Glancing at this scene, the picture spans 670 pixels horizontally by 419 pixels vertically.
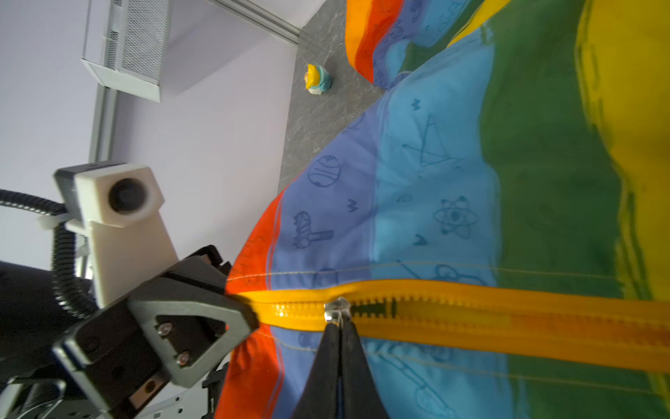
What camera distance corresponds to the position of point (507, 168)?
0.338ft

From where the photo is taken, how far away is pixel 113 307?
4.64 inches

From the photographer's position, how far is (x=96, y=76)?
0.43 m

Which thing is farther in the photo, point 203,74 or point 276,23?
point 276,23

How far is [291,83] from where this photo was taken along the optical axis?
27.28 inches

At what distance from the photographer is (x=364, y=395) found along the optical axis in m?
0.06

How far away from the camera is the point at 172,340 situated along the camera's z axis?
0.13 m

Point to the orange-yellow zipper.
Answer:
(508,311)

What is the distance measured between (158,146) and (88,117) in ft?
0.41

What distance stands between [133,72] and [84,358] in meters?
0.47

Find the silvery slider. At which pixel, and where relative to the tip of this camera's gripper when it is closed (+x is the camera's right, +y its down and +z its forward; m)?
(337,306), offset (0.001, -0.012, -0.002)

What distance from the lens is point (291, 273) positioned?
113 mm

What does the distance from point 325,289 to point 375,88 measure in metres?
0.31

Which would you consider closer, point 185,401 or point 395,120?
point 395,120

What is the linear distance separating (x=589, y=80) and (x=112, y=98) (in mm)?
716

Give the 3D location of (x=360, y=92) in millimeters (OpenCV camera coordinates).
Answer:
(36, -161, 370)

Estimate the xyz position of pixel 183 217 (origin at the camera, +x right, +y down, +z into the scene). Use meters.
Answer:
(-0.383, 0.035, 0.581)

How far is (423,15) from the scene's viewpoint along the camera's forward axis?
0.25m
